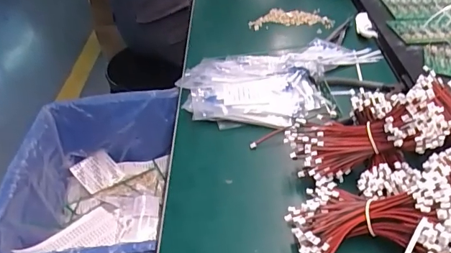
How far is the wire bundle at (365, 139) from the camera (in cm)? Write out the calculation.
Edge pixels: (291, 157), (437, 122)
Physical size ≈ 17.8 cm
Size in the image = √((437 − 291)² + (157 − 122)²) = 150 px
Focal length ≈ 420 px
Depth = focal length × physical size / size in the image = 420 × 17.8 / 150 = 49.8 cm
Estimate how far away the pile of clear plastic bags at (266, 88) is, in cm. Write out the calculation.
Edge pixels: (178, 86), (379, 51)
Physical size ≈ 32.4 cm
Size in the image = √((379 − 178)² + (86 − 51)²) = 204 px
Depth = focal length × physical size / size in the image = 420 × 32.4 / 204 = 66.7 cm
